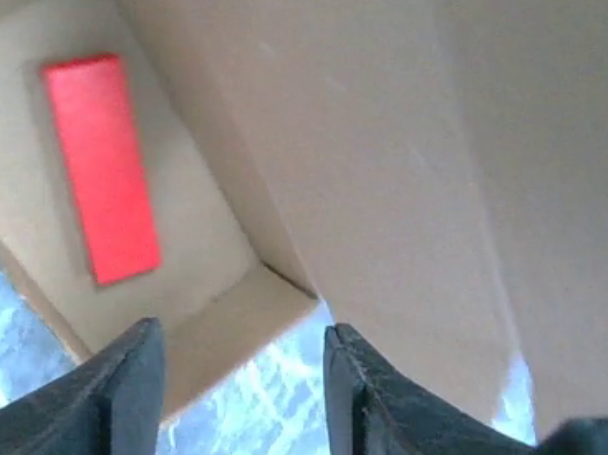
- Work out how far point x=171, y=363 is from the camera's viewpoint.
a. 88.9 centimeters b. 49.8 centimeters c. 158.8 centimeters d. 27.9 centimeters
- d. 27.9 centimeters
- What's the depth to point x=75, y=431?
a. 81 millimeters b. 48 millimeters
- a. 81 millimeters
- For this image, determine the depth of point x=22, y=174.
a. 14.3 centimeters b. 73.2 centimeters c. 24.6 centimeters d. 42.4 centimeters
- c. 24.6 centimeters
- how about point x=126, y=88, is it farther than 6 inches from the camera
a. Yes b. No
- a. Yes
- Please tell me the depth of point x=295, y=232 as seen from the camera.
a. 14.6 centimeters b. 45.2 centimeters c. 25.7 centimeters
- c. 25.7 centimeters
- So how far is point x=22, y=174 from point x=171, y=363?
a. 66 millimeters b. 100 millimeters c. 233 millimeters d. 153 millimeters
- b. 100 millimeters
